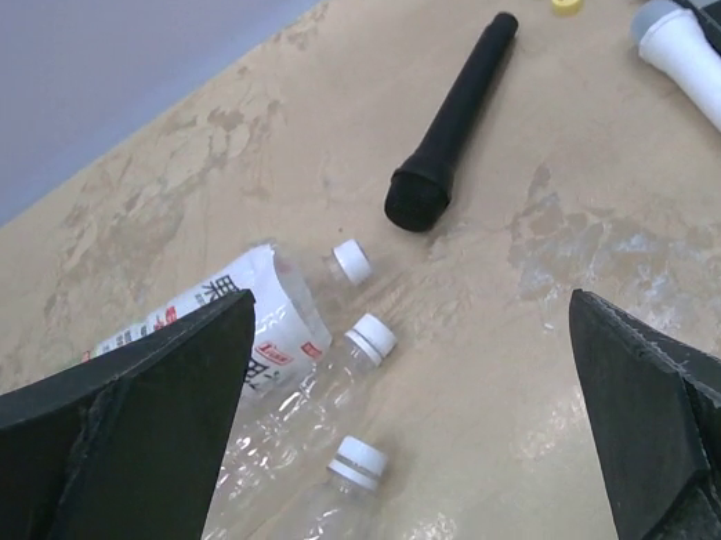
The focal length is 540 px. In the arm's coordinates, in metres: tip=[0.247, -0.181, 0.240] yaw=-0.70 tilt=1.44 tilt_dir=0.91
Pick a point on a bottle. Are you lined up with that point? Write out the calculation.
Bottle: at (334, 511)
Where the gripper would land if lowered vertically: (517, 449)
Offset right in the image ≈ -0.099 m
Offset up in the image ≈ -0.035 m
Image right, in the arm's axes = (cos(yaw), sin(yaw)) = (cos(-0.70), sin(-0.70)) = (0.765, -0.644)
Image up, in the arm's axes = (-sin(yaw), cos(yaw)) = (0.644, 0.765)
Move = offset right * image right + offset up * image up = -0.099 * (0.765, -0.644) + (-0.035) * (0.644, 0.765) = (-0.098, 0.037) m
Goal = tip + move = (0.247, -0.181) + (-0.098, 0.037) = (0.149, -0.144) m
Distance to move = sqrt((-0.098)^2 + 0.037^2) = 0.105 m
Lined up (within 0.02 m)? 0.105 >= 0.02, so no
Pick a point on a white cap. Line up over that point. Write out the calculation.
White cap: at (350, 256)
Where the gripper would land if lowered vertically: (517, 449)
Offset right in the image ≈ -0.098 m
Offset up in the image ≈ 0.120 m
Image right, in the arm's axes = (cos(yaw), sin(yaw)) = (cos(-0.70), sin(-0.70)) = (0.765, -0.644)
Image up, in the arm's axes = (-sin(yaw), cos(yaw)) = (0.644, 0.765)
Move = offset right * image right + offset up * image up = -0.098 * (0.765, -0.644) + 0.120 * (0.644, 0.765) = (0.002, 0.155) m
Goal = tip + move = (0.247, -0.181) + (0.002, 0.155) = (0.249, -0.026) m
Distance to move = sqrt(0.002^2 + 0.155^2) = 0.155 m
Lined up before the move (within 0.02 m)? 0.155 >= 0.02, so no
